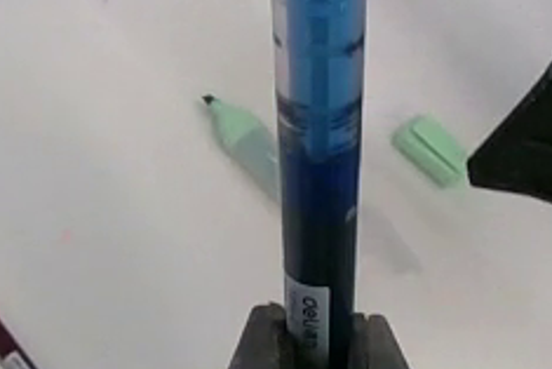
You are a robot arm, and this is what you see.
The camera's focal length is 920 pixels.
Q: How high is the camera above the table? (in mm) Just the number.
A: 403
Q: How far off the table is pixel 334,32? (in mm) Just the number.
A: 331
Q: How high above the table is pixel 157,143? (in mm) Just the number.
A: 0
